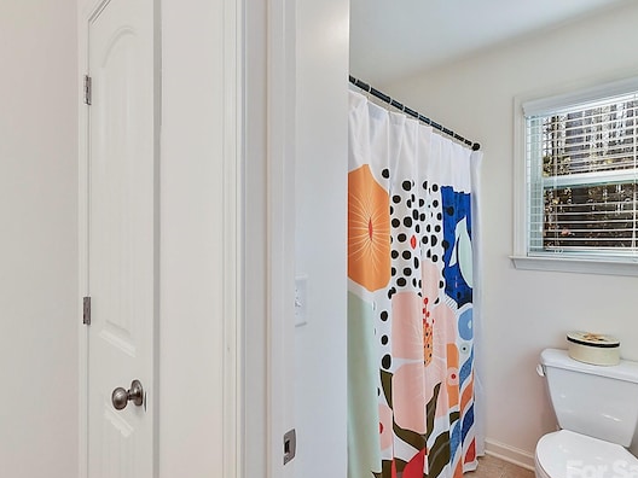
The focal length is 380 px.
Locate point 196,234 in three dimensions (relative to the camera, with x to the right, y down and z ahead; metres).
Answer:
(-0.21, -0.01, 0.64)

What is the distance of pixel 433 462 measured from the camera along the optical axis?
1.73 meters

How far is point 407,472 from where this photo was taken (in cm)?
152

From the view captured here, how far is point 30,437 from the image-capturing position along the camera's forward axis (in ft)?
3.69

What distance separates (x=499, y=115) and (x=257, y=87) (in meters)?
2.06

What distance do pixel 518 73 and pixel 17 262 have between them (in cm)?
250

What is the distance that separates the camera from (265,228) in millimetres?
589

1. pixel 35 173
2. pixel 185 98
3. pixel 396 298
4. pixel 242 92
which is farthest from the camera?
pixel 396 298

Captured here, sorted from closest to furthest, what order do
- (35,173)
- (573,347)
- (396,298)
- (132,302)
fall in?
(132,302) < (35,173) < (396,298) < (573,347)

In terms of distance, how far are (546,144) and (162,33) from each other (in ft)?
6.86

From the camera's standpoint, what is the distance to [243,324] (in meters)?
0.56

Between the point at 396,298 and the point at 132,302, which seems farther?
the point at 396,298

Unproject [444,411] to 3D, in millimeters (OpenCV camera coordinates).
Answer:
(583, 810, 1784)

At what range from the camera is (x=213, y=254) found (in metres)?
0.60

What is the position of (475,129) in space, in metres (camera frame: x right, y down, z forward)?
(0.94, -0.66, 2.32)

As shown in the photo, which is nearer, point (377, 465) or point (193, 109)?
point (193, 109)

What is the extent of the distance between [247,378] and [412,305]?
1.09 metres

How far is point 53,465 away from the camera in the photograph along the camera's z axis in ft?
3.84

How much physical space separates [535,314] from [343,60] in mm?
1845

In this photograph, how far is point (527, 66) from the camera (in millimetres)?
2135

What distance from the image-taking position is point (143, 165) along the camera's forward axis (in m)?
0.80

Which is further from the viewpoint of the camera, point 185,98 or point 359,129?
point 359,129

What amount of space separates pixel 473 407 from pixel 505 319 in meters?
0.54
